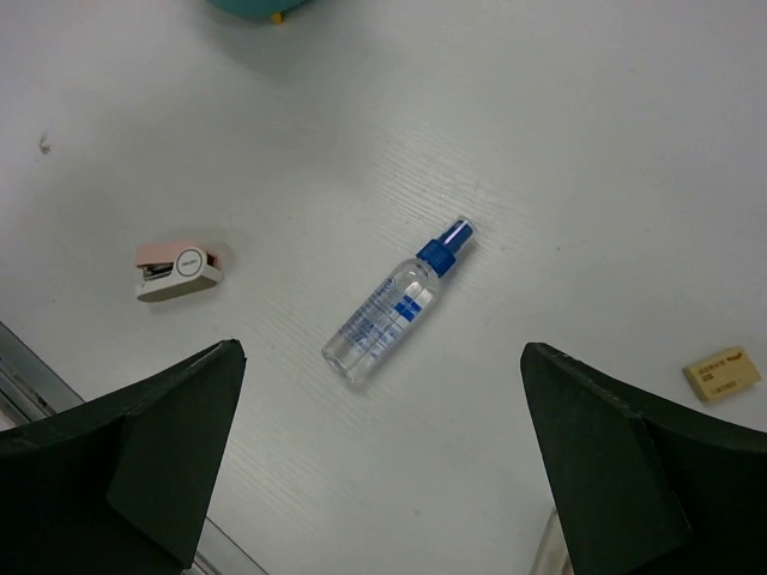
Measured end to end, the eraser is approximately 0.036 metres.
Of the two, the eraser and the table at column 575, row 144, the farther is the table.
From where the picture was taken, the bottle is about 0.310 metres away.
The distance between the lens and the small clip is 0.340 metres.
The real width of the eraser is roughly 0.024 metres.
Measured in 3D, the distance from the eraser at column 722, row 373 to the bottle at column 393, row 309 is 0.197 metres.
